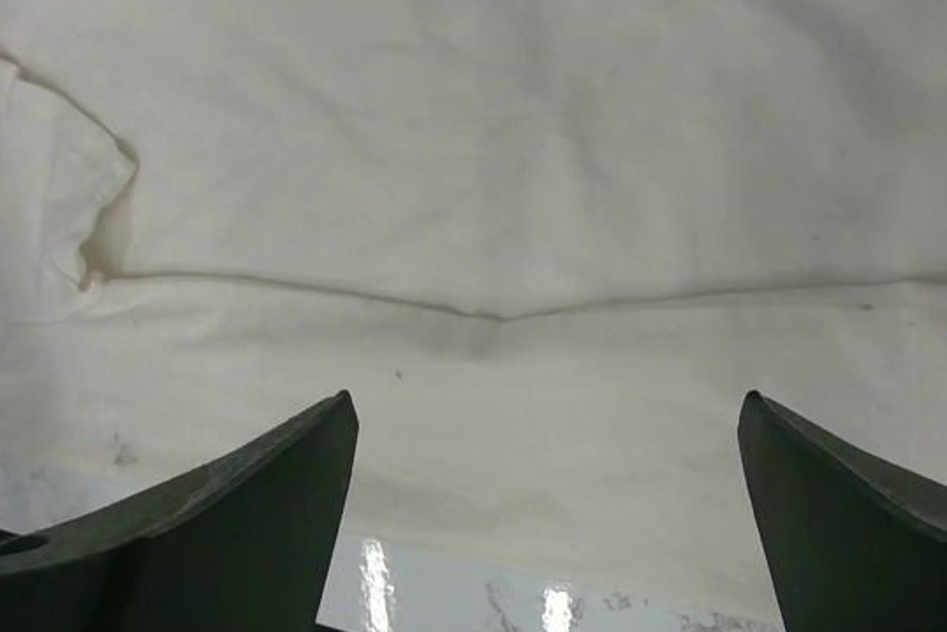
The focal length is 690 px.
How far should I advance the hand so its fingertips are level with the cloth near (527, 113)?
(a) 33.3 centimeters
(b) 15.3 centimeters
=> (b)
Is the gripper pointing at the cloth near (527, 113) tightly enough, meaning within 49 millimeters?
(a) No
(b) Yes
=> (b)
